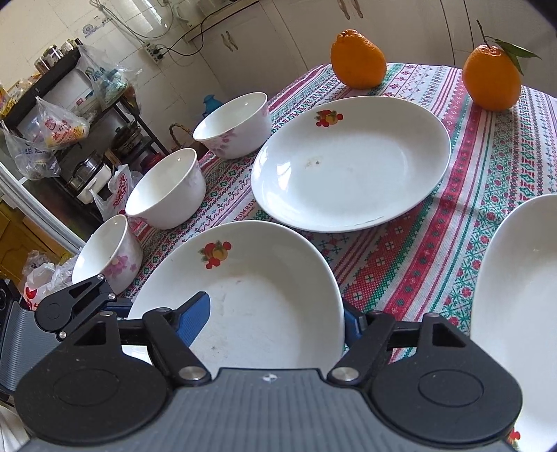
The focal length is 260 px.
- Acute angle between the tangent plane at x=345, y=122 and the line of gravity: 52°
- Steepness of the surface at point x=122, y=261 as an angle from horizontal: 74°
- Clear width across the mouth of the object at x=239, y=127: 102 millimetres
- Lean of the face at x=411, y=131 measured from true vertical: 43°
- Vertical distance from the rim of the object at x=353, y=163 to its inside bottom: 32 millimetres
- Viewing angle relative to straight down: 46°
